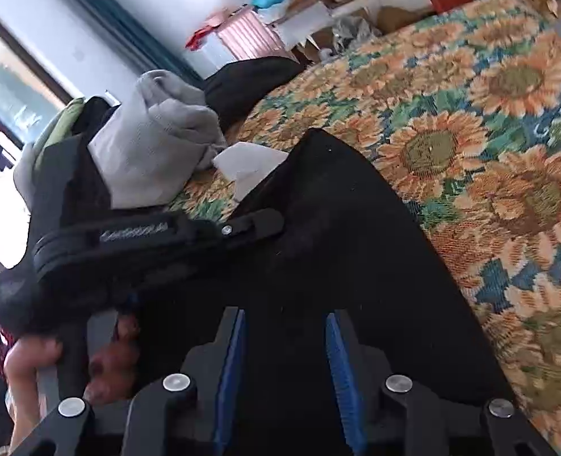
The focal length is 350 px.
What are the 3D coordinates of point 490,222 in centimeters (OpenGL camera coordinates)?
(8.5, 0.2, -12.4)

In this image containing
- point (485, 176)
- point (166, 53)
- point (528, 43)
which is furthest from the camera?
point (166, 53)

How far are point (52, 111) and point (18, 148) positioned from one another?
448 millimetres

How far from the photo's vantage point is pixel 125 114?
368 millimetres

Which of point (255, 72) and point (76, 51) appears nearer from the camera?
point (255, 72)

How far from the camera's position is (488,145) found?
14.9cm

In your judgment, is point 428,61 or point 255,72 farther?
point 255,72

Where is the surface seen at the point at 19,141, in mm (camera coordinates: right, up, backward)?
(-1921, 629, -1986)

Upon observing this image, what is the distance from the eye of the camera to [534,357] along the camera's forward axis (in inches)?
3.25

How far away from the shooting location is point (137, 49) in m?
2.508

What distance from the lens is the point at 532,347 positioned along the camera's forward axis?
0.279ft

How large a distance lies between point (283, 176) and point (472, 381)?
6.84 inches

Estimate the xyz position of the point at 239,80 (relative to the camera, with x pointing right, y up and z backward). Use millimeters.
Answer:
(-59, 215, -476)

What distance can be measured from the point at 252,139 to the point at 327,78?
0.106 meters

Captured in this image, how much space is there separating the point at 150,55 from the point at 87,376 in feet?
10.013

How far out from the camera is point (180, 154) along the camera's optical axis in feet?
1.332

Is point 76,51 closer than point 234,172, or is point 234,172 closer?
point 234,172

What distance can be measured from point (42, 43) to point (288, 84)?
2706 mm

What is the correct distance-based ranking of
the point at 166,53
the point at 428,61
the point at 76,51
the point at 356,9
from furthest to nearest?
1. the point at 166,53
2. the point at 76,51
3. the point at 356,9
4. the point at 428,61

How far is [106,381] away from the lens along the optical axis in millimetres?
153

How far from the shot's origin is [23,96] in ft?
6.738

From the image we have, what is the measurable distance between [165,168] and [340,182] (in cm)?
27.8

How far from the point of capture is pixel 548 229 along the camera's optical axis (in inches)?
4.10
